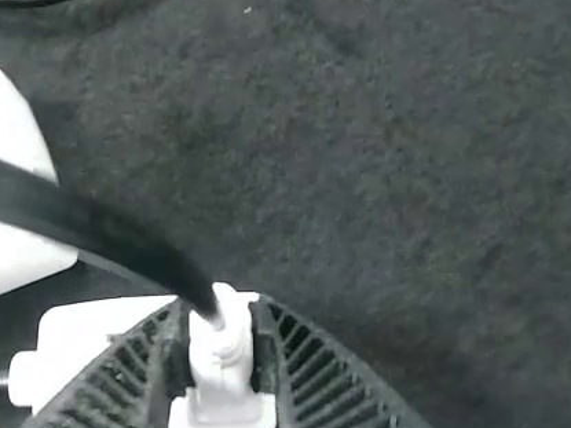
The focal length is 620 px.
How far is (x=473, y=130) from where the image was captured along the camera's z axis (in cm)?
15.8

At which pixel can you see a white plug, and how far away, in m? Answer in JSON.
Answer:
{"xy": [223, 392], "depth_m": 0.116}

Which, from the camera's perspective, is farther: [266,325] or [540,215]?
[540,215]

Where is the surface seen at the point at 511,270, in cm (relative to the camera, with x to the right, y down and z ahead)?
(5.3, 1.3, 14.8)

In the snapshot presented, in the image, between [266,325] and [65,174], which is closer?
[266,325]

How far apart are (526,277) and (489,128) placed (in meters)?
0.04

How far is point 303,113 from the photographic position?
16.0cm

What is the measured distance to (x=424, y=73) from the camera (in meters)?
0.16

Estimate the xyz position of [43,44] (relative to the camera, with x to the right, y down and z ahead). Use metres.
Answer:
(-0.065, -0.045, 0.167)

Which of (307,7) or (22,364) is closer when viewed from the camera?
(22,364)

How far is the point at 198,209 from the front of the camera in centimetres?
15.4

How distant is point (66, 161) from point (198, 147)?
0.03m

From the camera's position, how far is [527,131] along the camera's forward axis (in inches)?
6.19

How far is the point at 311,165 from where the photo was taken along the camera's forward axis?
6.15 inches

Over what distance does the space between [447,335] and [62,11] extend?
5.13 inches

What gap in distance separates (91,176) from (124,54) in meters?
0.04

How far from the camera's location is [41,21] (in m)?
0.17

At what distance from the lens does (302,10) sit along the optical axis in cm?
16.8
